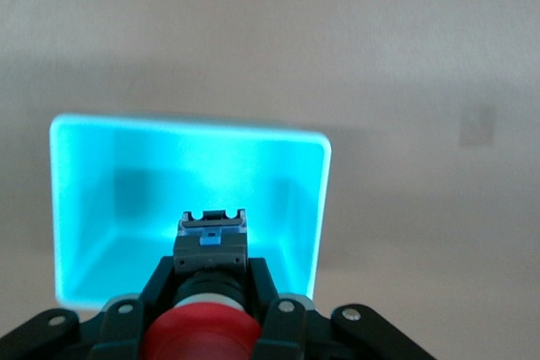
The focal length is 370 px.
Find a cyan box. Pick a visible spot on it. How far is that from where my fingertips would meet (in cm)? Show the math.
Where the fingertips would meet: pixel (214, 277), depth ≈ 16.4 cm
Cyan box: pixel (127, 174), depth ≈ 26.0 cm
Forward = object depth - fingertip depth = 26.0 - 16.4 = 9.6 cm
Right of the fingertips ≈ -6.7 cm
Down from the fingertips ≈ -3.7 cm
Straight-line distance = √(forward² + right² + down²) = √(9.6² + (-6.7)² + (-3.7)²) = 12.3 cm
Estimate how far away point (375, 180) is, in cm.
26.1
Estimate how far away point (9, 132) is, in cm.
25.5
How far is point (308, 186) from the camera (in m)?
0.22
